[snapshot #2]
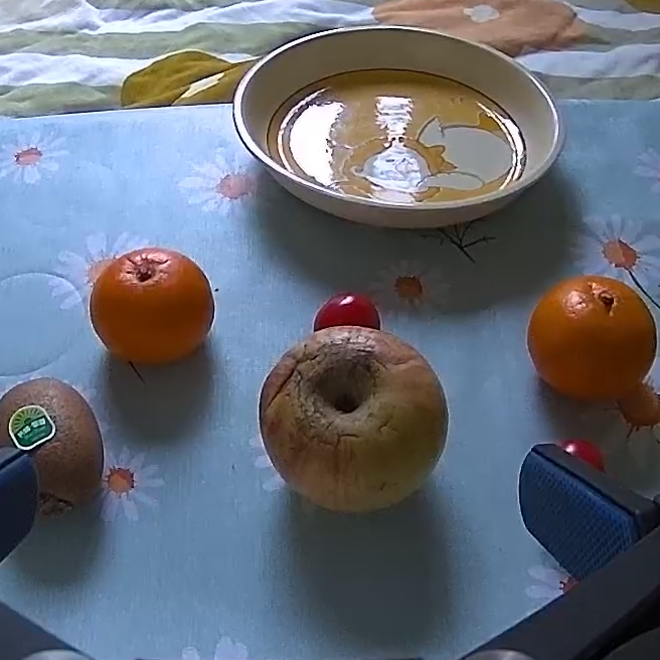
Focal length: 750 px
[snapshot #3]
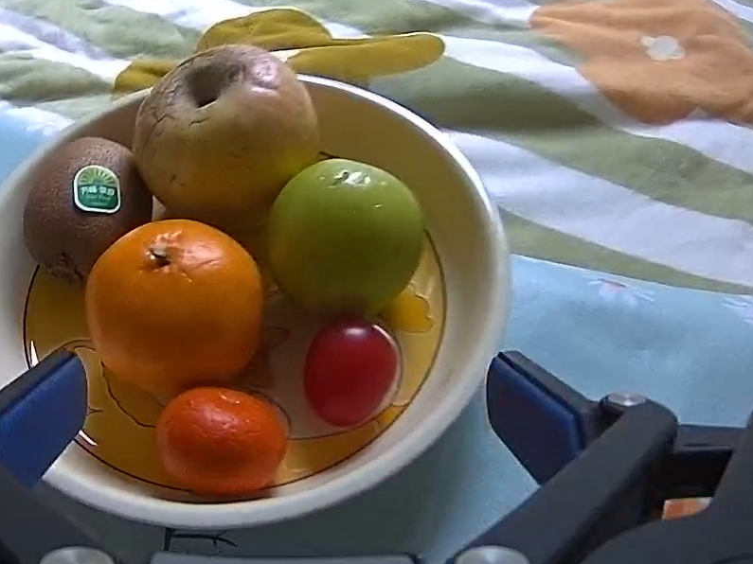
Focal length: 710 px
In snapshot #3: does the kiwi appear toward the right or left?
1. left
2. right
1.
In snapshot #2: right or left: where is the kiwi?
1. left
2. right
1.
